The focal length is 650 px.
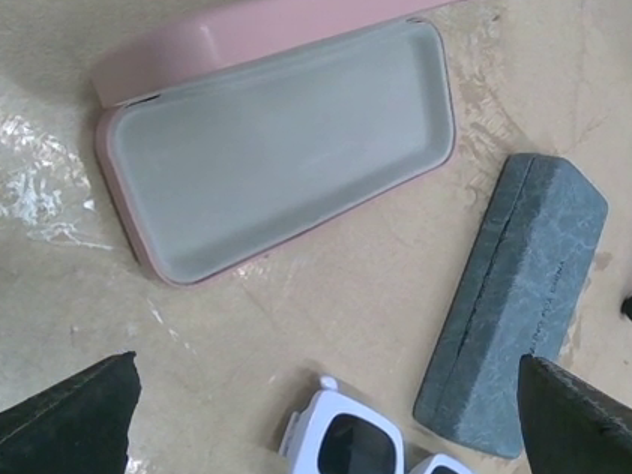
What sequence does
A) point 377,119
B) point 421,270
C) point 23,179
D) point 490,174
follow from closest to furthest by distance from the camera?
1. point 23,179
2. point 377,119
3. point 421,270
4. point 490,174

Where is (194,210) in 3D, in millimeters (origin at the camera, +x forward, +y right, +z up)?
(250, -46, 10)

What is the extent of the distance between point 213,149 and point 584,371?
327mm

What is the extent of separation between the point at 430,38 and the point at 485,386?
17.4cm

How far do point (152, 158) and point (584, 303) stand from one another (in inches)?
12.58

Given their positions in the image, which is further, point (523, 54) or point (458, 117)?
point (523, 54)

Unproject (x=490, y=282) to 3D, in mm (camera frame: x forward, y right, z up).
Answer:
(330, 91, -24)

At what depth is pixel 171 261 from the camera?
24.7 cm

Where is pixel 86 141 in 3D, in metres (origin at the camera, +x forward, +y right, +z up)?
(0.224, -0.077, 0.032)

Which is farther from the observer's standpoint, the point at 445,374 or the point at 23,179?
the point at 445,374

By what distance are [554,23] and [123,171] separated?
0.879 ft

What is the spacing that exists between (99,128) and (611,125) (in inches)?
13.24

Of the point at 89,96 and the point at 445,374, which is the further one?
the point at 445,374

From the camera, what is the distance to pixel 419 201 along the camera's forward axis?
0.322m

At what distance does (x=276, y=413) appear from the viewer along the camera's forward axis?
0.940ft

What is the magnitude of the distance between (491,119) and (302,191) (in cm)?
12.9

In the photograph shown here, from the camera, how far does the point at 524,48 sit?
0.355 m

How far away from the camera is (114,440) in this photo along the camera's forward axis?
0.133 m

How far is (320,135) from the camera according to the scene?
0.280 metres

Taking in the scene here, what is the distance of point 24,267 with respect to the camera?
0.217m

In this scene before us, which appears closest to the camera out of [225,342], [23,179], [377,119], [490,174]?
[23,179]

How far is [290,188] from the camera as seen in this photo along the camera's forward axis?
0.900 feet

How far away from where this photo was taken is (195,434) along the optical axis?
263 millimetres
